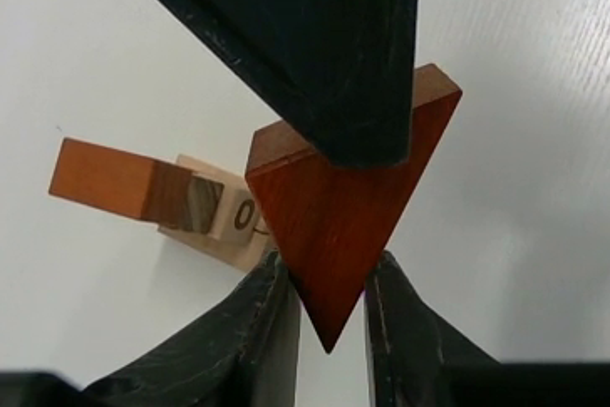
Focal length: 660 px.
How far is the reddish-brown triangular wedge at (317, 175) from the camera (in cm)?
13.1
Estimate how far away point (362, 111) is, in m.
0.097
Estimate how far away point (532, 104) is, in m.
0.346
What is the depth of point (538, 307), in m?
0.329
